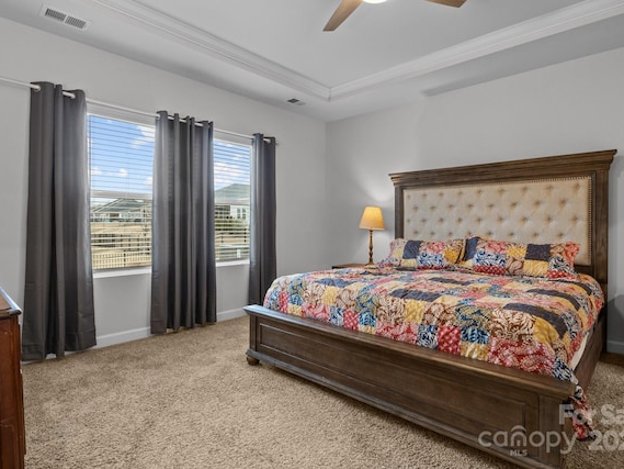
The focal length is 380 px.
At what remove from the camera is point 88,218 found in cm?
318

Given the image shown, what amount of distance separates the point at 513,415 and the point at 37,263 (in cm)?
324

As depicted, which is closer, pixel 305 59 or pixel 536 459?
pixel 536 459

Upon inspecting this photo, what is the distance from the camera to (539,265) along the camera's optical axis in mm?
2959

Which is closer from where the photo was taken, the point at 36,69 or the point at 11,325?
the point at 11,325

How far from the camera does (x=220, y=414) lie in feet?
6.97

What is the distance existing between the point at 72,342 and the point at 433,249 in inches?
126

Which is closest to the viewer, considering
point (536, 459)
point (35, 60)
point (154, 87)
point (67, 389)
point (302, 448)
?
point (536, 459)

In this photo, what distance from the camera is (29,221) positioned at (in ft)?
9.44

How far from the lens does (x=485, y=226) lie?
3.78m

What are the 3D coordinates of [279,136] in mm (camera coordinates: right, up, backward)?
(-414, 1241, -4801)

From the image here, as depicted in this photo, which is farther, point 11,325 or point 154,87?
point 154,87

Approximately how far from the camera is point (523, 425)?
5.07ft

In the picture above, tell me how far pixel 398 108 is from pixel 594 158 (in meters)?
2.18

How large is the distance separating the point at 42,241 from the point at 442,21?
11.6ft

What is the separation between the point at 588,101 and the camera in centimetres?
325

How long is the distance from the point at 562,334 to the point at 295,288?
5.30ft

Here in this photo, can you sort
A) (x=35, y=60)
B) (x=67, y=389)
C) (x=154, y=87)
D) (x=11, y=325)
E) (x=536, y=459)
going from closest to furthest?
1. (x=11, y=325)
2. (x=536, y=459)
3. (x=67, y=389)
4. (x=35, y=60)
5. (x=154, y=87)

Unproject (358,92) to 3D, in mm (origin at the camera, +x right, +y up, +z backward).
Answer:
(526, 1607, -4265)

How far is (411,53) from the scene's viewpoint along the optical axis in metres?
3.50

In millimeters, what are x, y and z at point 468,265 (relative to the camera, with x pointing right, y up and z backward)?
(1419, -277, -3367)

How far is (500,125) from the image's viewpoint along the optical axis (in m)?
3.77

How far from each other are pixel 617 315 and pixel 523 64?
2.36 metres
